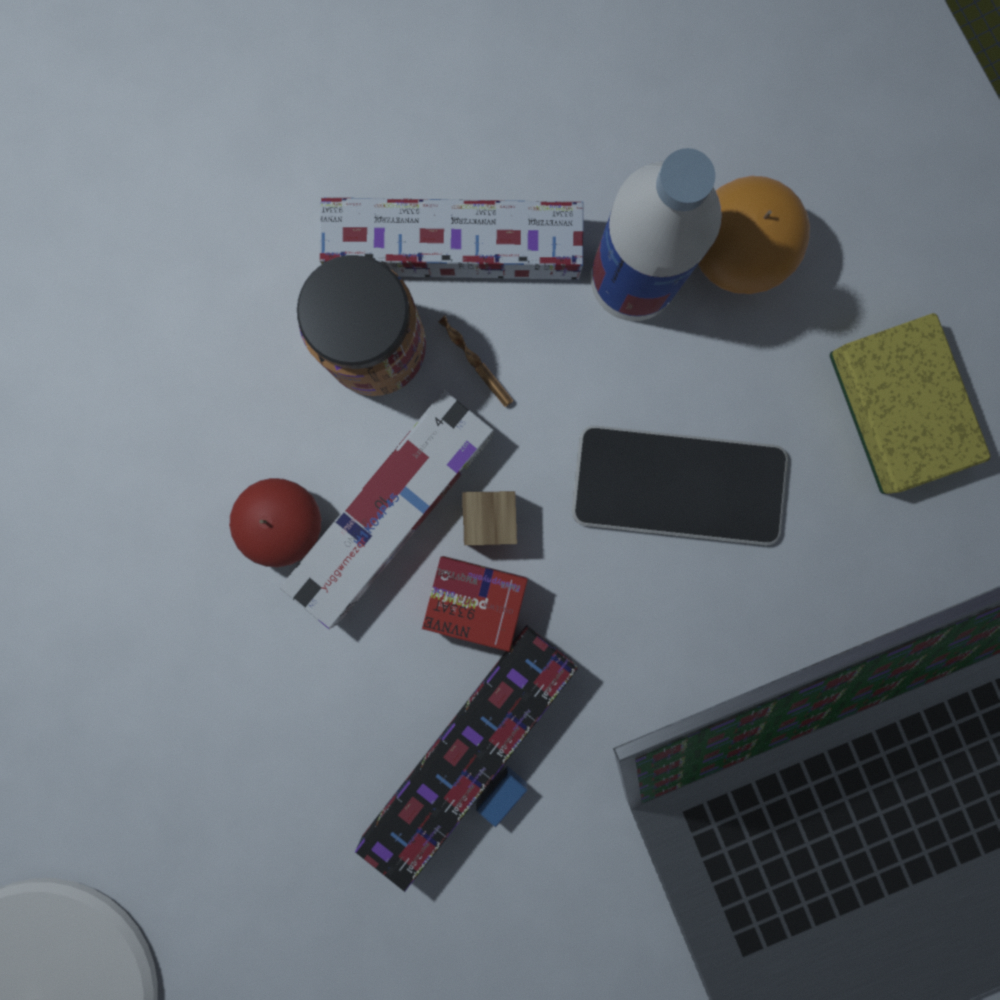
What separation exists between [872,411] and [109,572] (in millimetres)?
570

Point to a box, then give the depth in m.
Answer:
(387, 510), 0.641 m

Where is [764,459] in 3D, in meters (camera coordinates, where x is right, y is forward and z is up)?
(0.195, 0.671, 0.030)

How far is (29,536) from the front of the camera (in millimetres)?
676

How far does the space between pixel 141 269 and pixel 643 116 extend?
397 mm

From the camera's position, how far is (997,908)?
0.654 meters

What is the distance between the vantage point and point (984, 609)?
48.2 cm

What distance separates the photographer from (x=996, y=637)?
583 mm

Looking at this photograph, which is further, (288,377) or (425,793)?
(288,377)

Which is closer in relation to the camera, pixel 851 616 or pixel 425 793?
pixel 425 793

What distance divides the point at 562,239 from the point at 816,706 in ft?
1.175

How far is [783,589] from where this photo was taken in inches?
26.59

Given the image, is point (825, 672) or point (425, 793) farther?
point (425, 793)

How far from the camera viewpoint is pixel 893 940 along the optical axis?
653 mm

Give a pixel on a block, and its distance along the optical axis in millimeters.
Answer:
[501,796], 647 millimeters

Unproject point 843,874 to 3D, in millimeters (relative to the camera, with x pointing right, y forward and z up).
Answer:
(247, 654, -269)

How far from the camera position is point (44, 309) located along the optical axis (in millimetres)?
683

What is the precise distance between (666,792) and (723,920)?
10.4cm

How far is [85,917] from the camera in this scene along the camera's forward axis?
64.6 cm
